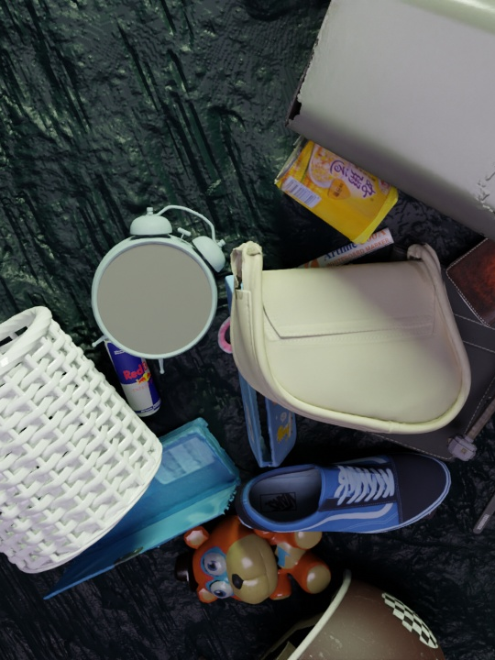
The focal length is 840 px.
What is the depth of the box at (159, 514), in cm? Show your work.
Endpoints: (62, 573), (241, 482)
Physical size ≈ 21.8 cm
Apparent size = √((241 − 62)² + (573 − 482)²) = 201 px
Distance = focal length × physical size / apparent size = 840 × 21.8 / 201 = 91.1 cm
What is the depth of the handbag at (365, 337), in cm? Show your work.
Endpoints: (230, 340), (462, 340)
Physical size ≈ 22.4 cm
Apparent size = 462 − 230 = 232 px
Distance = focal length × physical size / apparent size = 840 × 22.4 / 232 = 81.1 cm
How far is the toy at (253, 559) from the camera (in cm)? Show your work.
Endpoints: (175, 563), (328, 566)
Physical size ≈ 17.5 cm
Apparent size = √((328 − 175)² + (566 − 563)²) = 153 px
Distance = focal length × physical size / apparent size = 840 × 17.5 / 153 = 96.1 cm
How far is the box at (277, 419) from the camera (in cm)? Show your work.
Endpoints: (233, 276), (262, 467)
Physical size ≈ 19.8 cm
Apparent size = √((262 − 233)² + (467 − 276)²) = 193 px
Distance = focal length × physical size / apparent size = 840 × 19.8 / 193 = 86.2 cm
